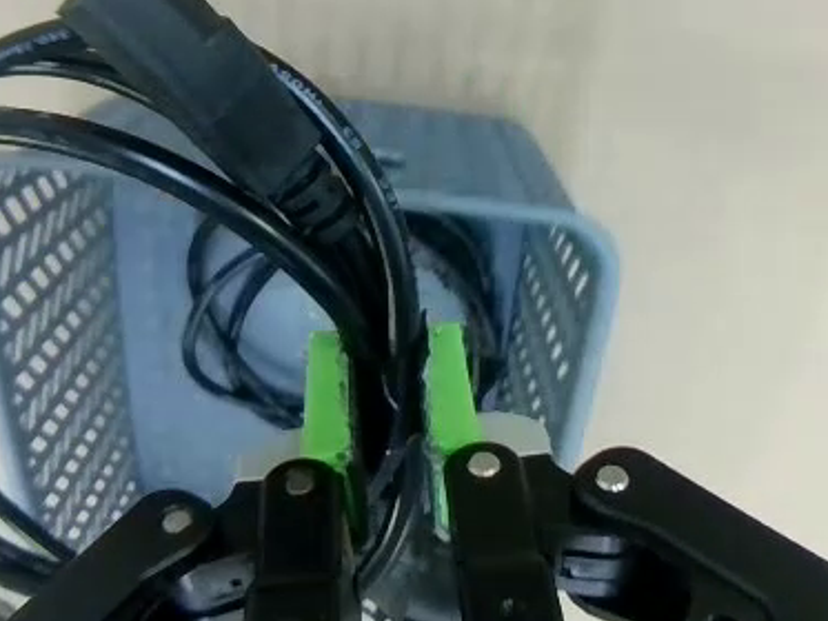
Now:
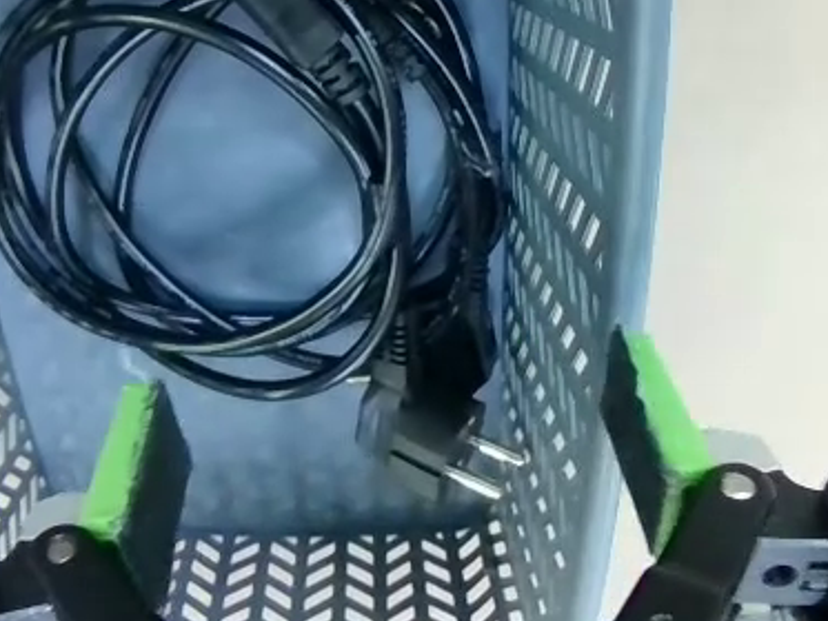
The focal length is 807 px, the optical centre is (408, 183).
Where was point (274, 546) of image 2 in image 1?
hidden
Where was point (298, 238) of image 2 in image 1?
hidden
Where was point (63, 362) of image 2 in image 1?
[170, 422]
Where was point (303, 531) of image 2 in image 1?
hidden
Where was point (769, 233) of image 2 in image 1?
[688, 397]
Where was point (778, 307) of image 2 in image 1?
[689, 444]
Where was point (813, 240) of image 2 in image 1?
[722, 404]
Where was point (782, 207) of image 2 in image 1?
[701, 381]
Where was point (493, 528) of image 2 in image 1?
hidden
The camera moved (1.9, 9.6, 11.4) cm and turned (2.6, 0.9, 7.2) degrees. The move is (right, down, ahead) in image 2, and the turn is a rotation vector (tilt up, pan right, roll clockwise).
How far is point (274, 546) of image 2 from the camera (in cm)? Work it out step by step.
In image 1: hidden, so can't triangulate
Depth by eye ≈ 32.6 cm
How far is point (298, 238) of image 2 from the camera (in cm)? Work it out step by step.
In image 1: hidden, so can't triangulate
Depth by eye ≈ 28.9 cm
